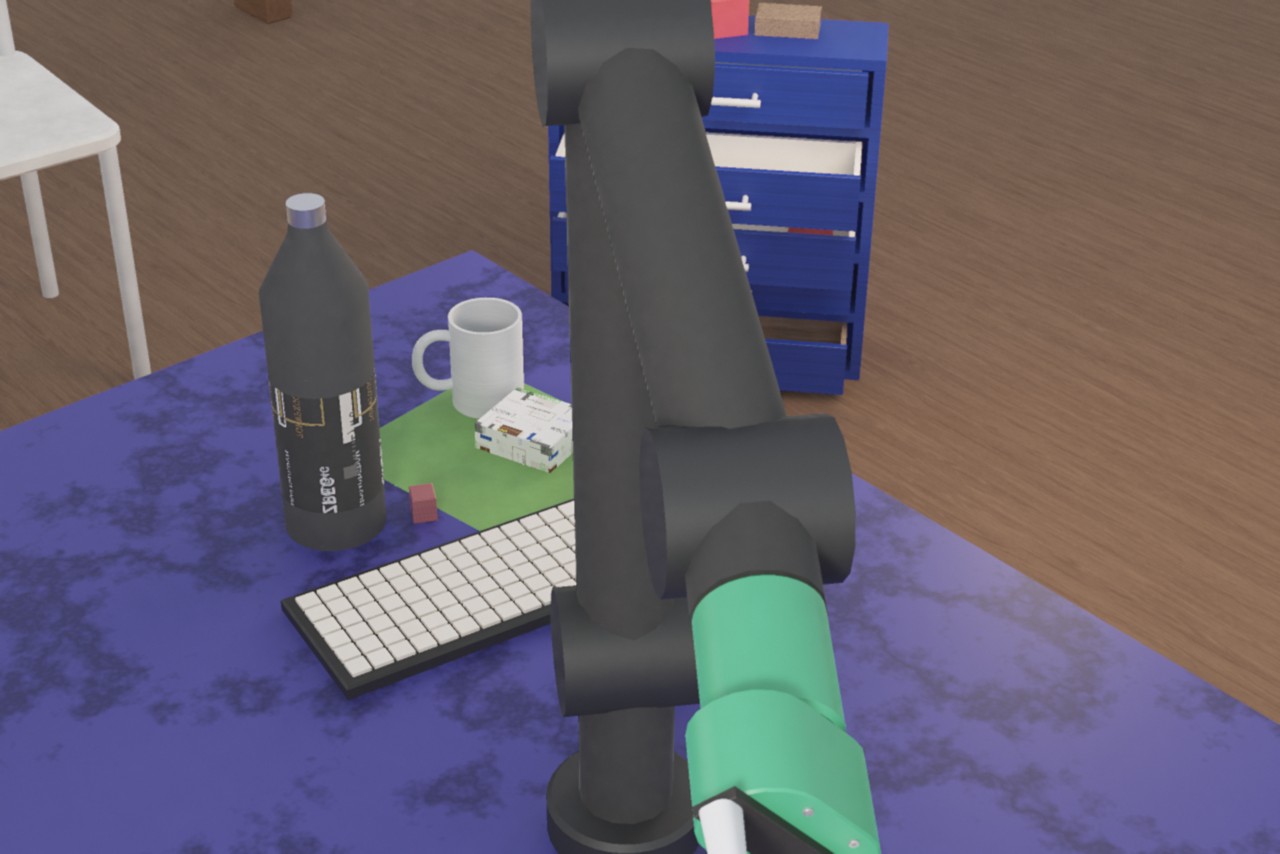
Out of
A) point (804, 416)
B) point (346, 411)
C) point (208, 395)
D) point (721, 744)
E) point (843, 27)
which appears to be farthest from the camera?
point (843, 27)

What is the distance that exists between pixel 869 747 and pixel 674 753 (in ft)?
0.52

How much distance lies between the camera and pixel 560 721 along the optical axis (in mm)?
1459

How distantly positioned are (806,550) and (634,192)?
0.22 meters

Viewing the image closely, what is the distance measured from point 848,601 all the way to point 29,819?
663mm

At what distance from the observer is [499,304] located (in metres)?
1.82

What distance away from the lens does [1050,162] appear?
3.93 m

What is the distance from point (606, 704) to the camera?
1248 mm

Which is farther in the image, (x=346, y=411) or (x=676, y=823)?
(x=346, y=411)

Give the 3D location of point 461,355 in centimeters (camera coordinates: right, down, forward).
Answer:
(-16.7, -6.7, 178.2)

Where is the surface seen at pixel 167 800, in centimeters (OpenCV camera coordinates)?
(-34.3, 27.1, 138.4)

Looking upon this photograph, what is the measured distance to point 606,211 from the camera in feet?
3.37

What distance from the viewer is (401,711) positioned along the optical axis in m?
1.47

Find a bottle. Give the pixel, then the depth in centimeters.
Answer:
[322, 385], 154.6 centimeters

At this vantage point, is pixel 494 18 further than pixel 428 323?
Yes

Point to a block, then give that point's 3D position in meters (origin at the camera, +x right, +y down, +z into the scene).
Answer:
(423, 503), at (-0.189, 0.067, 1.660)

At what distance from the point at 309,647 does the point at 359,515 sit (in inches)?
5.74

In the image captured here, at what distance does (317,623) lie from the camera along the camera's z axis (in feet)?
5.01

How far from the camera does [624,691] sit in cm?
124.1
